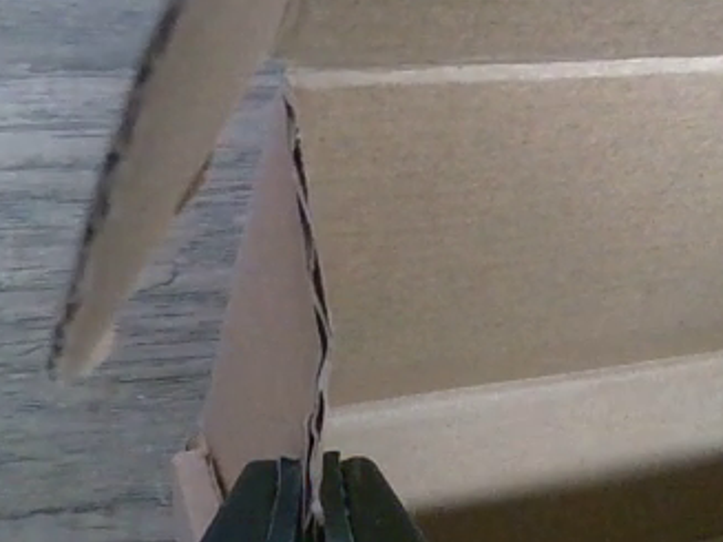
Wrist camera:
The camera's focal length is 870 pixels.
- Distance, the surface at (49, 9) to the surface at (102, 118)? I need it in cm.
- roughly 3.4 centimeters
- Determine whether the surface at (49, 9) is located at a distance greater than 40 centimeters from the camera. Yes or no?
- No.
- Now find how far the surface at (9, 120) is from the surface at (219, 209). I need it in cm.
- I'd say 5.4 centimeters.
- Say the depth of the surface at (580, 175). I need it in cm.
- Somewhere near 12.2 centimeters.
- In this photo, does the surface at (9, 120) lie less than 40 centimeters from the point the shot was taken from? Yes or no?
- Yes.
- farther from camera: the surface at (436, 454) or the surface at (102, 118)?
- The surface at (102, 118) is deeper.
